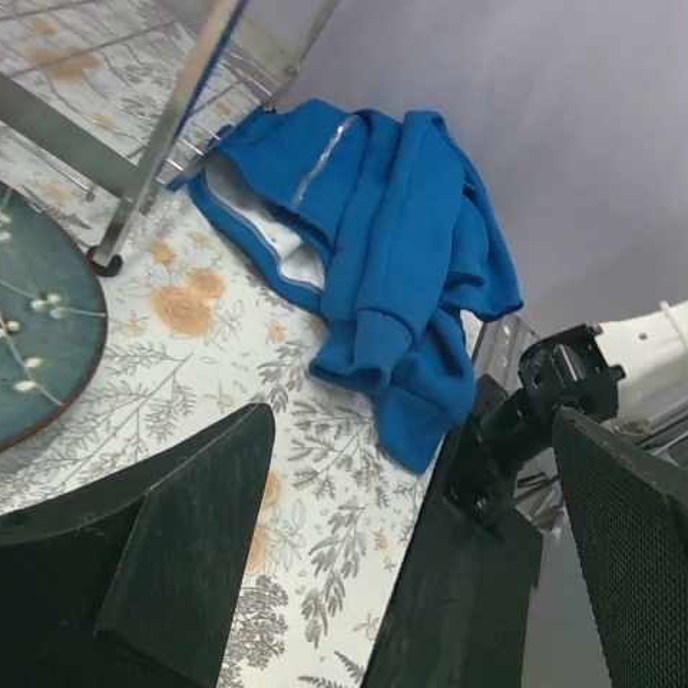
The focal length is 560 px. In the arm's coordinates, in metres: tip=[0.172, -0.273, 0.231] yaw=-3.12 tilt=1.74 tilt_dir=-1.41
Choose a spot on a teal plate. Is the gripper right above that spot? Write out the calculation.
Teal plate: pixel (35, 297)
Spot straight below the gripper: (115, 678)
Gap right in the image ≈ -0.127 m
Gap up in the image ≈ 0.163 m
Image right, in the arm's axes = (cos(yaw), sin(yaw)) = (cos(-3.12), sin(-3.12)) = (-1.000, -0.022)
Image up, in the arm's axes = (-sin(yaw), cos(yaw)) = (0.022, -1.000)
Move = gap right × image right + gap up × image up = -0.127 × (-1.000, -0.022) + 0.163 × (0.022, -1.000) = (0.131, -0.160) m
Goal = tip + move = (0.172, -0.273) + (0.131, -0.160) = (0.303, -0.433) m
Length of the move = √(0.131² + (-0.160)²) = 0.207 m
Lined up (within 0.02 m)? 0.207 ≥ 0.02, so no
